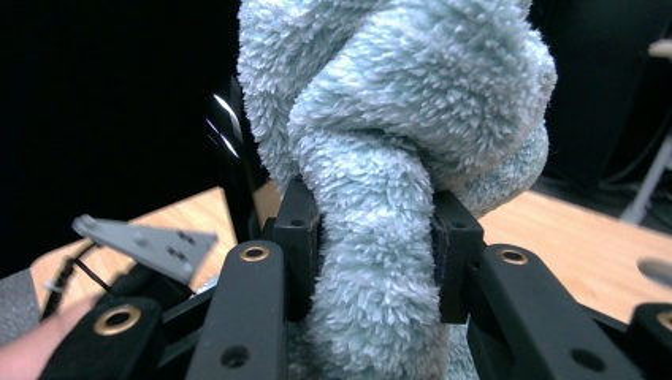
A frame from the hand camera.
Query: Compare the spot at pixel (x=181, y=238) with the spot at pixel (x=45, y=26): which one is closer to the camera? Use a full sentence.
Result: Between the spot at pixel (x=181, y=238) and the spot at pixel (x=45, y=26), the lens is nearest to the spot at pixel (x=181, y=238).
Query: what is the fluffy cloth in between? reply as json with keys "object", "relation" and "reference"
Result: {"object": "fluffy cloth", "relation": "between", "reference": "gripper fingers"}
Query: how far apart the spot at pixel (x=479, y=141) and the cloth near (x=397, y=119)
Use a full sentence.
Result: The vector from the spot at pixel (x=479, y=141) to the cloth near (x=397, y=119) has a length of 0.8 inches.
Query: What's the distance from my viewpoint to the cloth near (x=397, y=119)? Use a full sentence.
Result: Seen from the camera, the cloth near (x=397, y=119) lies at a depth of 3.0 inches.
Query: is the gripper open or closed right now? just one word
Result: closed
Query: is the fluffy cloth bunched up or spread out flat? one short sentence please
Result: the cloth is bunched up.
